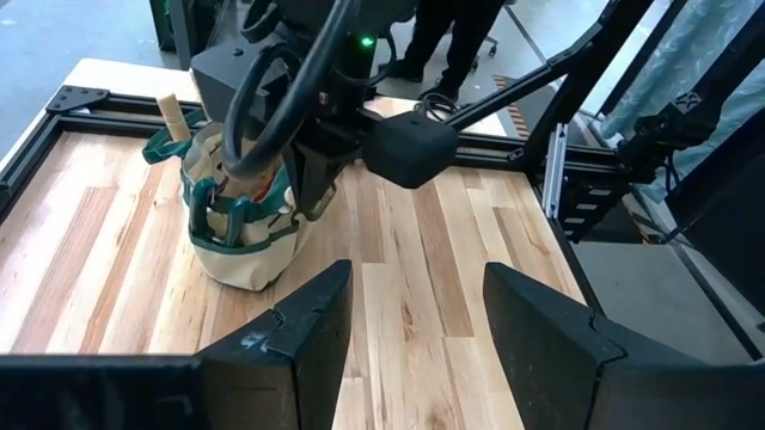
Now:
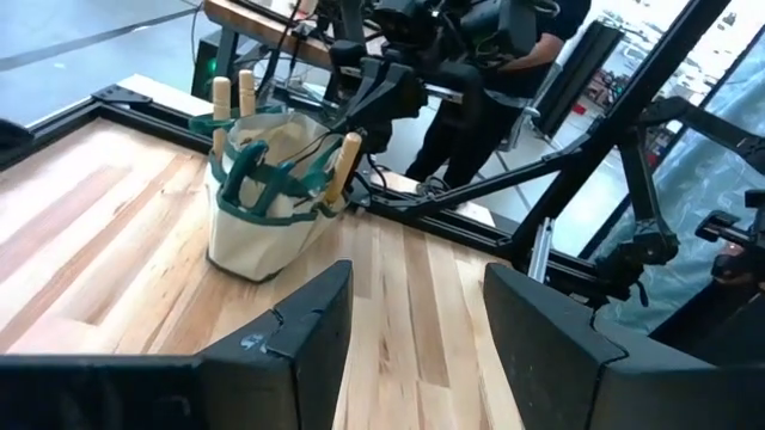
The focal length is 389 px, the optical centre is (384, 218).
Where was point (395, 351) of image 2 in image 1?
[417, 312]
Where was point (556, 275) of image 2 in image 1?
[575, 174]
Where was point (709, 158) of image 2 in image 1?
out of view
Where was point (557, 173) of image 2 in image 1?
[565, 77]
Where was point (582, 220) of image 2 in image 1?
hidden
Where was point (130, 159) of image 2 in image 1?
[113, 174]
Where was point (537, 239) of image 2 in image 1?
[550, 149]
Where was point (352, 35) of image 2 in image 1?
out of view
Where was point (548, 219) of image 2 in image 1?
[560, 125]
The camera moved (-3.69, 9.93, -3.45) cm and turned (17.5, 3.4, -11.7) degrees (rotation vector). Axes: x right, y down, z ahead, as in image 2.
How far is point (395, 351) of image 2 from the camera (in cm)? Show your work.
Same point in image 1: (417, 312)
Lens distortion: small
Corrected for the turn = (417, 312) rotated by (-17.5, -3.4, 11.7) degrees = (361, 455)
Parallax in y = 455 - 351 = 104 px
Pixels from centre = 455 - 218 = 237 px
Depth = (focal length × move down - pixels from centre × move ahead) / parallax = (389 × 9.93 - 237 × (-3.45)) / 104 = (3862.77 - (-817.65)) / 104 = 4680.42 / 104 = 45.0 cm
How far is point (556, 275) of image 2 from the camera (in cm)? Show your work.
Same point in image 1: (575, 174)
Lens distortion: small
Corrected for the turn = (575, 174) rotated by (-17.5, -3.4, 11.7) degrees = (545, 331)
Parallax in y = 331 - 275 = 56 px
Pixels from centre = 331 - 218 = 113 px
Depth = (focal length × move down - pixels from centre × move ahead) / parallax = (389 × 9.93 - 113 × (-3.45)) / 56 = (3862.77 - (-389.85)) / 56 = 4252.62 / 56 = 75.9 cm
